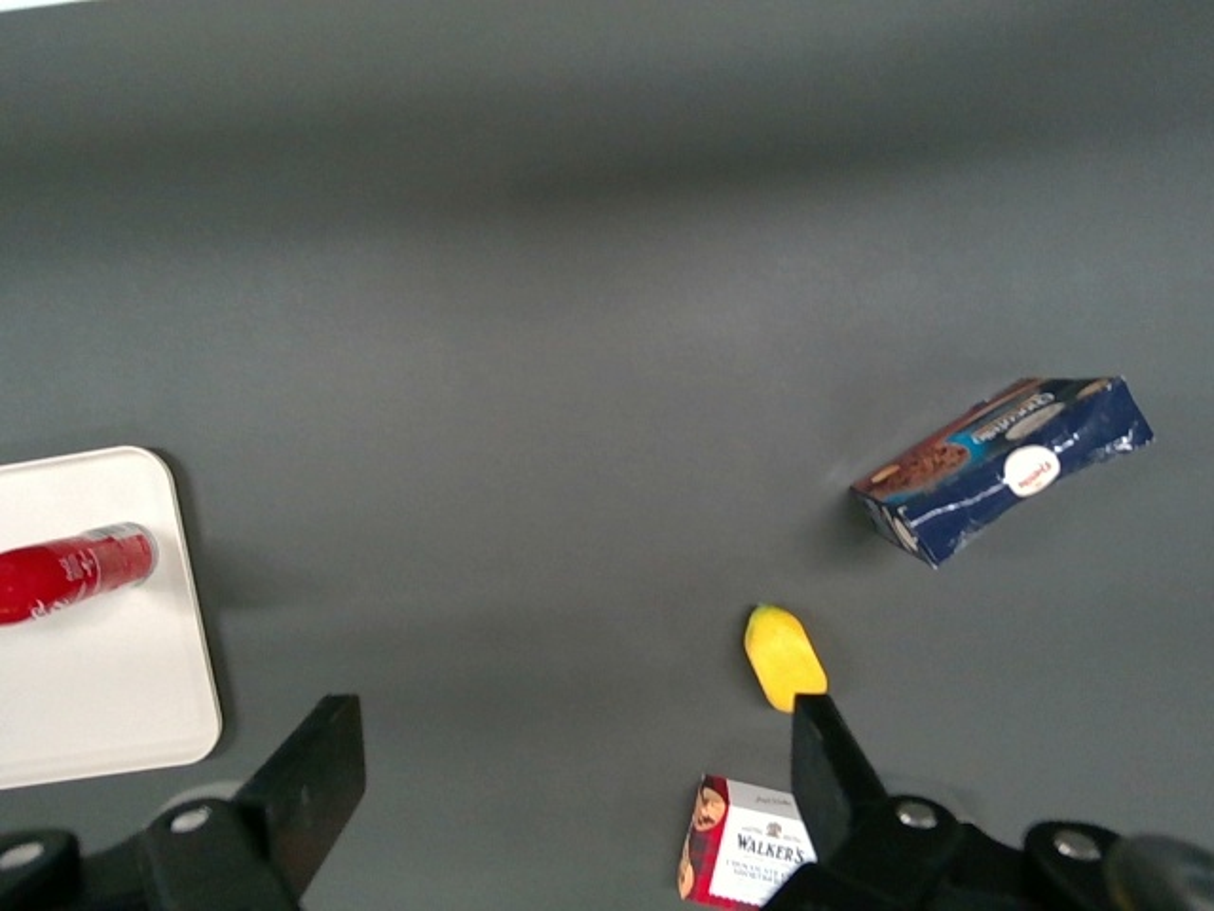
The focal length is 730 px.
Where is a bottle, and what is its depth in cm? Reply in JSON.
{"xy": [74, 574], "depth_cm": 48.4}
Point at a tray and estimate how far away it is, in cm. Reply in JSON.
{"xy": [105, 714], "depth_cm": 60.3}
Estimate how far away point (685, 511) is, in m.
0.572
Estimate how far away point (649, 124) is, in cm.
55.2
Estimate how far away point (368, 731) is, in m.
0.595
